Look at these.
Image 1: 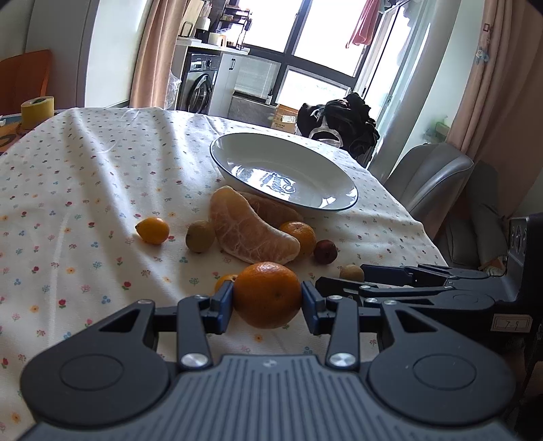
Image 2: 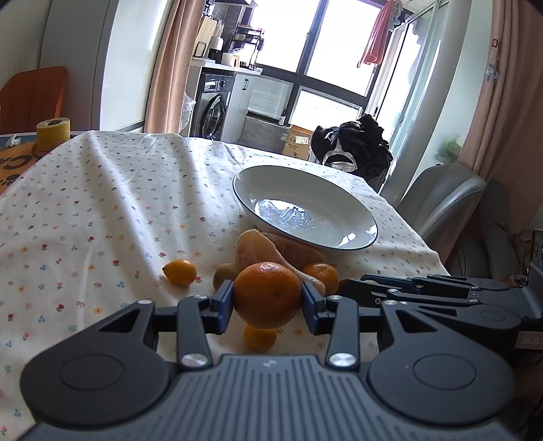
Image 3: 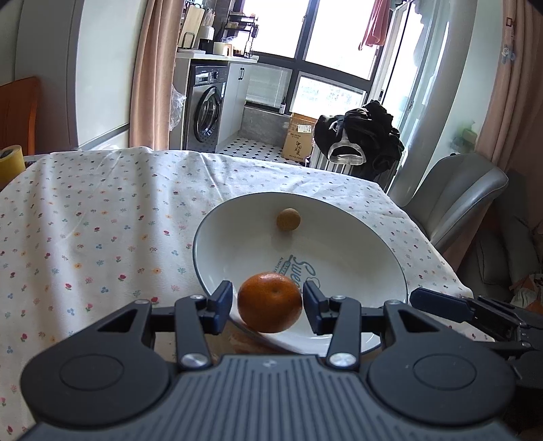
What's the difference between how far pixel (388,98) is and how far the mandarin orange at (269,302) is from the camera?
Pixel (388,98) is farther by 155.8 cm.

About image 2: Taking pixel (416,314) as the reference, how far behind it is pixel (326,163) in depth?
Close to 122.0 cm.

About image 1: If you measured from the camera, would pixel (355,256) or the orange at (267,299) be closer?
The orange at (267,299), I think.

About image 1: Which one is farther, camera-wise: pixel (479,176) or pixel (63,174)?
Pixel (479,176) sits farther back.

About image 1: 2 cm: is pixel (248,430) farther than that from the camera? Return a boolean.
true

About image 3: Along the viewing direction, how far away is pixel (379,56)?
The depth is 189.4 cm.

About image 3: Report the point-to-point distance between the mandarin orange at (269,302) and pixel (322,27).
~283.5 cm

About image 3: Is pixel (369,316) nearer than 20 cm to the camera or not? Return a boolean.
true

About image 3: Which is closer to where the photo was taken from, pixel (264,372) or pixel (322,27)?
That's pixel (264,372).

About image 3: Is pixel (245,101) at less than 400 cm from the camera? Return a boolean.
true

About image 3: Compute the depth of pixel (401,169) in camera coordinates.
It's roughly 117.7 cm from the lens.

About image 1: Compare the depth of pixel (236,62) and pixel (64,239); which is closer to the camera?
Pixel (64,239), it seems.

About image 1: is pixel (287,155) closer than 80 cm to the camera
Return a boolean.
true

